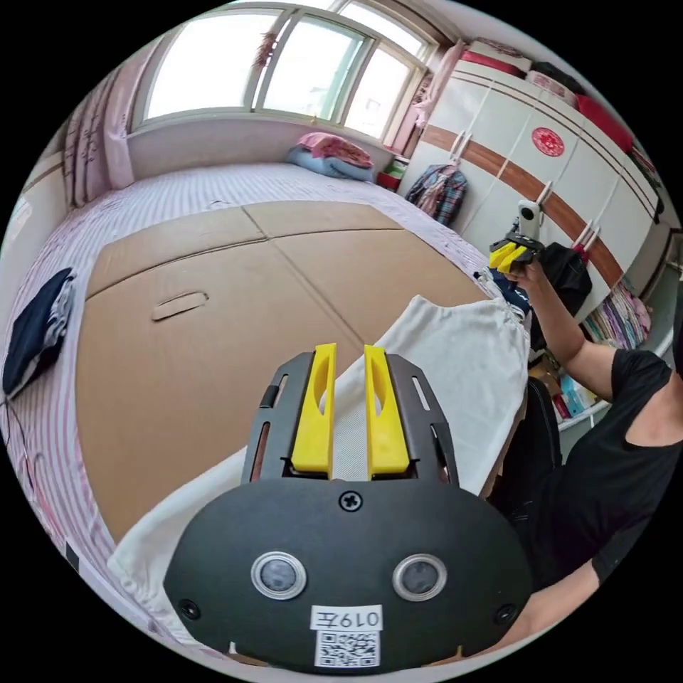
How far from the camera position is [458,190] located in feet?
6.213

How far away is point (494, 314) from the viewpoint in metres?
0.699

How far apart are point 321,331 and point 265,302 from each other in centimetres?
15.4

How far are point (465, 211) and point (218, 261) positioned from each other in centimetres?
308.6

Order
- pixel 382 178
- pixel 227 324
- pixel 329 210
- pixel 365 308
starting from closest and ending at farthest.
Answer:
pixel 227 324
pixel 365 308
pixel 329 210
pixel 382 178

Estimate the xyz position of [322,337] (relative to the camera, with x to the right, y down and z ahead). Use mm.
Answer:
(-49, -22, 441)

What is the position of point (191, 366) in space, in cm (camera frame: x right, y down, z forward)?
(-29.0, 3.6, 31.2)

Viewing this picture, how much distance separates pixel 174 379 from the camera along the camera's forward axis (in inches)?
11.30

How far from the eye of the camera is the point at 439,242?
4.177 ft

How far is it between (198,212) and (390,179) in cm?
327.9

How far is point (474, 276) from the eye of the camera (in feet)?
3.523

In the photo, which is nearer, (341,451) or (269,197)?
(341,451)

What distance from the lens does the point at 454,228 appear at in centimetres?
231.0

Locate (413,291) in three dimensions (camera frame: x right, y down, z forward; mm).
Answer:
(247, -202, 680)

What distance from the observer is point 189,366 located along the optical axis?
0.311 metres

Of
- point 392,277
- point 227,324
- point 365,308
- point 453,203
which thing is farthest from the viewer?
point 453,203

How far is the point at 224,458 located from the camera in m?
0.247

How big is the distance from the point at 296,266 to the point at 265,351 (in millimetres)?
311

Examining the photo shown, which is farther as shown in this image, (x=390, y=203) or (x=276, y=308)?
(x=390, y=203)

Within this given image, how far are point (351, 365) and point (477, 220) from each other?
9.877ft

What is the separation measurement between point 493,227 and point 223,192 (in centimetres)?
300.2

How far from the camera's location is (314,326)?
17.87 inches
